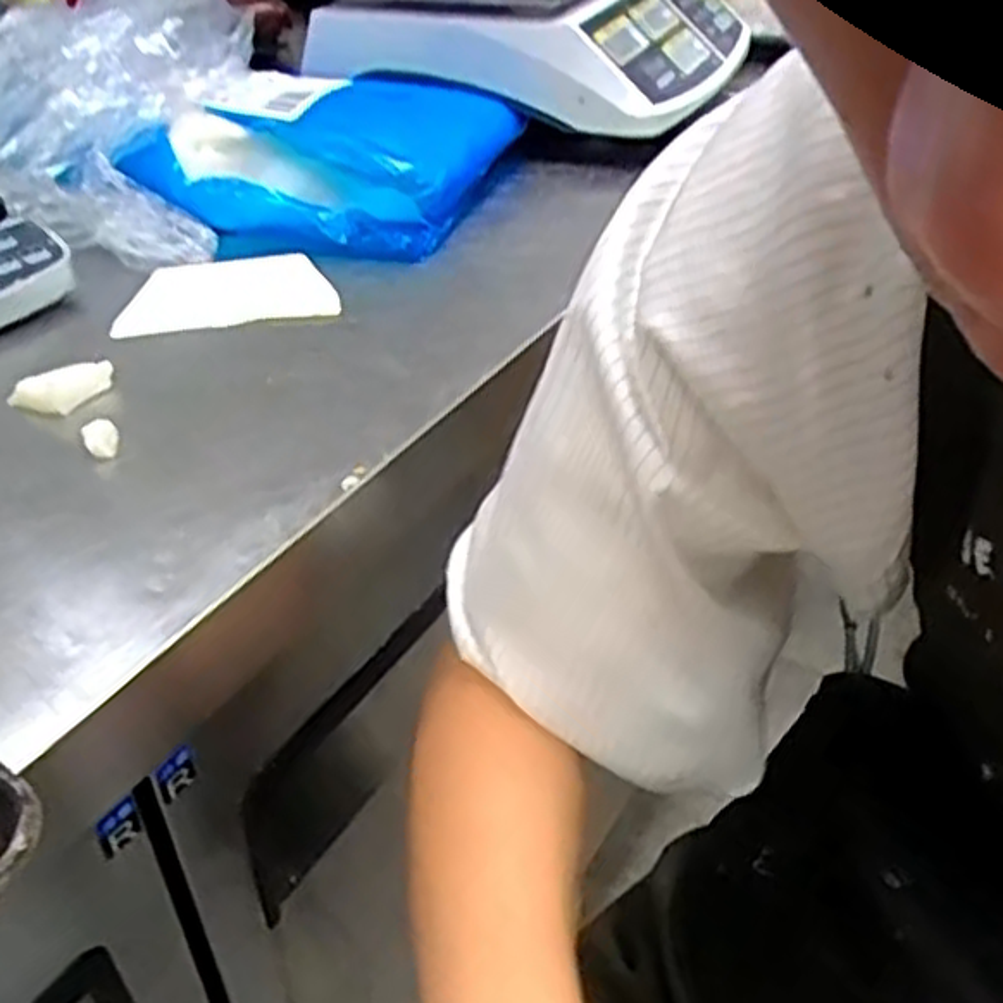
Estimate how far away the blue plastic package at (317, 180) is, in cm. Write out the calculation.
Edge pixels: (113, 156), (502, 156)
Real size ≈ 26.4 cm
Size in pixels = 502 − 113 = 389 px
Focal length ≈ 1070 px
Distance from the camera = focal length × real size / size in pixels = 1070 × 26.4 / 389 = 72.6 cm
